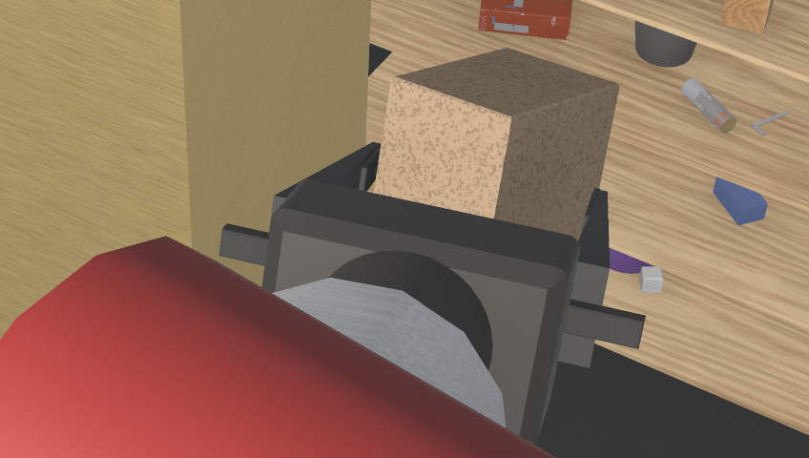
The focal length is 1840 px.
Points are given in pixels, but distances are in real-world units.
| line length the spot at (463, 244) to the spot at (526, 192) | 5.0 inches |
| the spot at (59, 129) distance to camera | 60.3 inches |
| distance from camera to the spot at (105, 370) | 13.9 inches |
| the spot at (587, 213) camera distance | 23.6 inches |
